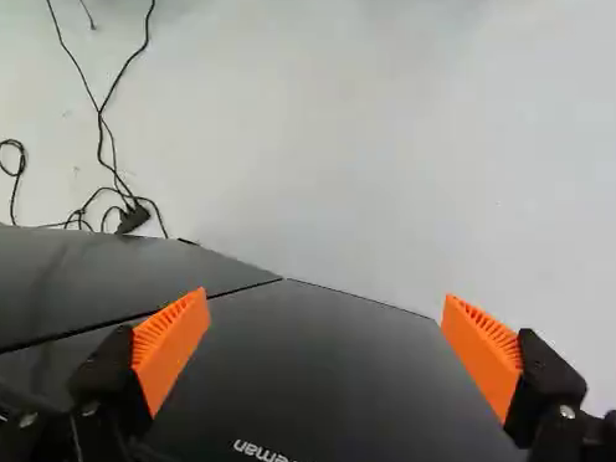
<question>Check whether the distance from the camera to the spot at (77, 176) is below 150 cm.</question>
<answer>yes</answer>
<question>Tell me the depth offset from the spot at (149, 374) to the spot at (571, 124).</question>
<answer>66.4 cm</answer>
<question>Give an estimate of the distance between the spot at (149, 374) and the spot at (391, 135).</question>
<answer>92.1 cm</answer>
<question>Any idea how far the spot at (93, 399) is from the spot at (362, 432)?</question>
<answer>17.7 cm</answer>
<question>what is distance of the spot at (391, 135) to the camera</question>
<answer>91.0 cm</answer>
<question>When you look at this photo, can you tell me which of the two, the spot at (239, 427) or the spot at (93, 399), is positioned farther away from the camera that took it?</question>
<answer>the spot at (239, 427)</answer>
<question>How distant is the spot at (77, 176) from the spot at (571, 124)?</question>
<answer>165.5 cm</answer>
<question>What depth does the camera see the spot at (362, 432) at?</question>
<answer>21.0 cm</answer>
